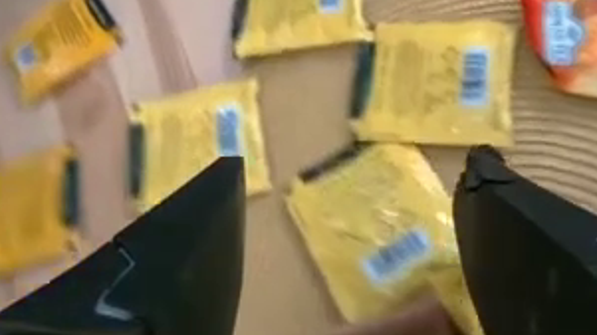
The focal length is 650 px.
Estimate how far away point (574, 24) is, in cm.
28.7
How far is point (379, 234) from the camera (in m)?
0.280
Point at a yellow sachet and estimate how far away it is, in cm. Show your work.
Location: (433, 68)
Edges: (357, 79), (509, 85)
Size in the image = sqrt((509 - 357)**2 + (85 - 79)**2) = 152 px
True size ~ 7.2 cm
Depth = focal length * true size / size in the image = 650 * 7.2 / 152 = 30.8 cm
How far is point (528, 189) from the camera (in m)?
0.091
